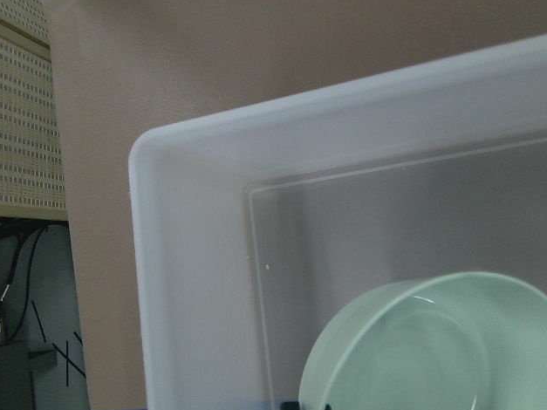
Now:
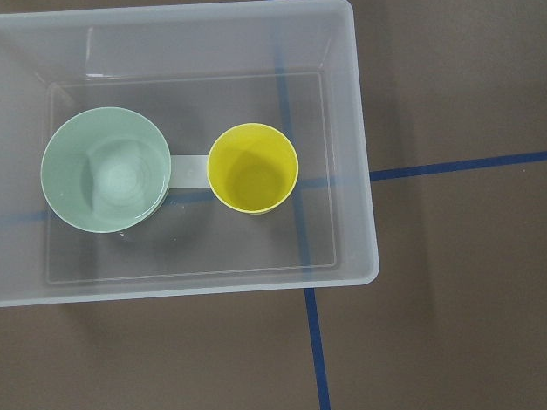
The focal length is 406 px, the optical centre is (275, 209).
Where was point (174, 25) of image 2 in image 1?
[526, 73]
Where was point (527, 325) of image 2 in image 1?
out of view
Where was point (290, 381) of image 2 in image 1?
out of view
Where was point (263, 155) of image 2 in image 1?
out of view
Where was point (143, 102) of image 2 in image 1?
[404, 202]
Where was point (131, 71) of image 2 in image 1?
[377, 151]
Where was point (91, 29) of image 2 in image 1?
[336, 114]
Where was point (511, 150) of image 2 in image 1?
out of view
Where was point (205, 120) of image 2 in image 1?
[536, 227]
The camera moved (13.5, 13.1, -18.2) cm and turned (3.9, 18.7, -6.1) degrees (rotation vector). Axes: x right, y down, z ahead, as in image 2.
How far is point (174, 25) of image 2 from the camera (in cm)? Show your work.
In image 1: (526, 73)
Lens distortion: small
Without the rotation = (526, 73) rotated by (-3.9, -18.7, 6.1) degrees = (376, 135)
Shift in x = 376 - 174 = 202 px
Pixels from centre = 376 - 275 = 101 px
Depth = (focal length × move right - pixels from centre × move ahead) / shift = (406 × 13.5 - 101 × (-18.2)) / 202 = (5481 - (-1838.2)) / 202 = 7319.2 / 202 = 36.2 cm
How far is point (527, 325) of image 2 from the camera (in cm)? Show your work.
In image 1: out of view, so can't triangulate
Depth ≈ 40.0 cm
